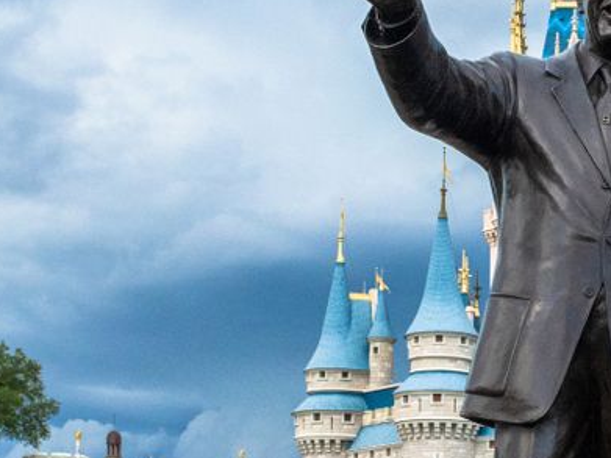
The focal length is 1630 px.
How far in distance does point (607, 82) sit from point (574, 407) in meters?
0.93

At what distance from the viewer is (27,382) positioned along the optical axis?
229ft

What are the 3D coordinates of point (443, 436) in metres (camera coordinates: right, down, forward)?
(4.35, 6.62, 51.97)

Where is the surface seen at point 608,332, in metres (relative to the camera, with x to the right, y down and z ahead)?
(0.80, 0.27, 4.26)

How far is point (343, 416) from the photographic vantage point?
195 ft

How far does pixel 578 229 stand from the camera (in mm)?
4357

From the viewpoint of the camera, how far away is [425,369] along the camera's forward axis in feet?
176

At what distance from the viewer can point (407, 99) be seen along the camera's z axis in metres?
4.28

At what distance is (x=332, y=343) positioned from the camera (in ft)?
201

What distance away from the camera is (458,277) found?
63.8 metres

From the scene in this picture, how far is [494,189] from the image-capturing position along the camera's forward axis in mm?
4746

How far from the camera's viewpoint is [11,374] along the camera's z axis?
69.6m

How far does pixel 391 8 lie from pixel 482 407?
107 cm

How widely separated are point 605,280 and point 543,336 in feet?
0.75

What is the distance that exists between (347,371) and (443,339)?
714cm

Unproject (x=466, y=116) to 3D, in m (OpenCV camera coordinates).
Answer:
(0.43, -0.30, 4.43)
